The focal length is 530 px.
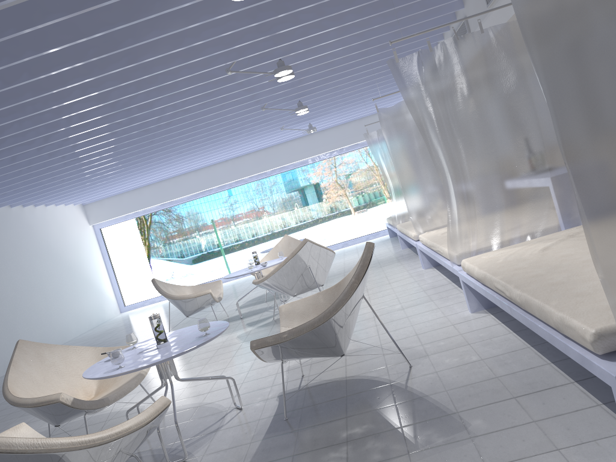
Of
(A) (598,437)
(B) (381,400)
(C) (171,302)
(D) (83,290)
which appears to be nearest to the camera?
(A) (598,437)

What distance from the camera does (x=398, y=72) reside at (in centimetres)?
373

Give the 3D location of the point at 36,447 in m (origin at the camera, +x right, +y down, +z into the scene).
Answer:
(-0.88, 0.70, 1.73)

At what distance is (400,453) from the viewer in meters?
2.12

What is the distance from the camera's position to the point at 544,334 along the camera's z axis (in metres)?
2.17

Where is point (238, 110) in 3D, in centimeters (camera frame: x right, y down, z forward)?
(-88, -153, 679)

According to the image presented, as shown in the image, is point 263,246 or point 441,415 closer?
point 441,415

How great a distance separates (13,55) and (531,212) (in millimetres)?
3586

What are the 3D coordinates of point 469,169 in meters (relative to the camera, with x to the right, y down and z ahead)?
(1.13, -0.43, 3.74)

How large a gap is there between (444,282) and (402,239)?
316cm

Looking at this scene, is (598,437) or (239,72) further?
(239,72)

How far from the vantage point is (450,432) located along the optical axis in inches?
85.3

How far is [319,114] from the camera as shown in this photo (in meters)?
9.15

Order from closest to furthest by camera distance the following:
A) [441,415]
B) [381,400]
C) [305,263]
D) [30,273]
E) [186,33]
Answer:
[441,415] < [381,400] < [186,33] < [305,263] < [30,273]

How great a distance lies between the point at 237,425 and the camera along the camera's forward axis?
2.95 meters

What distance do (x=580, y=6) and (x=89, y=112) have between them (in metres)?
4.67

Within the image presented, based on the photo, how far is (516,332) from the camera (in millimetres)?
3080

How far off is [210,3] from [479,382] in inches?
115

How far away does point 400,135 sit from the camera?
5.90 metres

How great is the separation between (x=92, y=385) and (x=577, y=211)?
3.53 meters

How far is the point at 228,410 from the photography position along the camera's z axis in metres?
3.24

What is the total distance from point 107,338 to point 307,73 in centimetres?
507

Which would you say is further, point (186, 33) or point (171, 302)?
point (171, 302)
